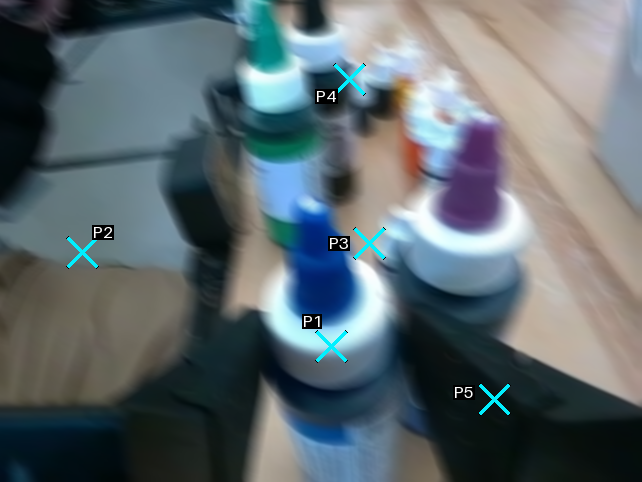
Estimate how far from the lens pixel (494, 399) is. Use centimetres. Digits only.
6.9
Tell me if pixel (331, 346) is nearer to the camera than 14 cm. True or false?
True.
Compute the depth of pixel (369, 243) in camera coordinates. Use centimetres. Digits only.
23.7
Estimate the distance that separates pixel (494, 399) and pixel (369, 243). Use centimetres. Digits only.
16.9
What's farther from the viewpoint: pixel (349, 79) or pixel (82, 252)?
pixel (82, 252)
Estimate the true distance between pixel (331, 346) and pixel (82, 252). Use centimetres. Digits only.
156.2
